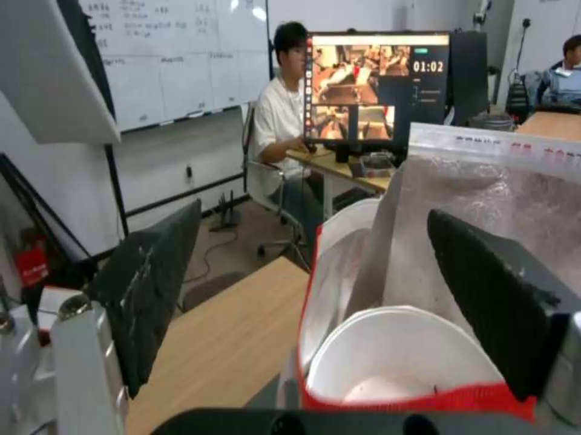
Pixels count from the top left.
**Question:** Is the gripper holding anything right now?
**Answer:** It doesn't appear to be; its fingers are open.

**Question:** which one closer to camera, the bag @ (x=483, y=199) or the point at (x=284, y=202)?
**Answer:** The bag @ (x=483, y=199)

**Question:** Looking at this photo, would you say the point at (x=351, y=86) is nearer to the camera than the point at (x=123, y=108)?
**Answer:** Yep

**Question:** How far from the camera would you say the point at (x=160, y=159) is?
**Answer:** 276 centimetres

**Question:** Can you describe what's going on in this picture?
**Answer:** Two dark gripper fingers frame the view, with a white round container and a silvery, red-edged bag between them. Behind them is an office-like room where a person in a white shirt sits at a desk near a monitor showing several camera views. A whiteboard with writing hangs on the wall, and another person is partly visible at the right edge.

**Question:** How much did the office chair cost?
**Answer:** I can't tell the chair's price from a photo.

